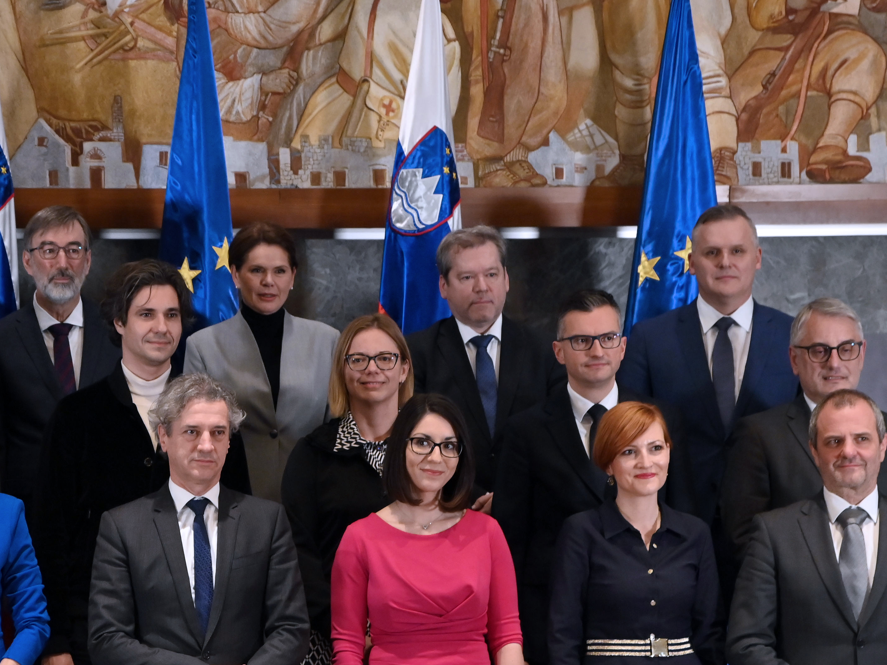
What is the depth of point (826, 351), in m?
8.115
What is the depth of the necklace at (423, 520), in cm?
774.0
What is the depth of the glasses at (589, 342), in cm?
817.0
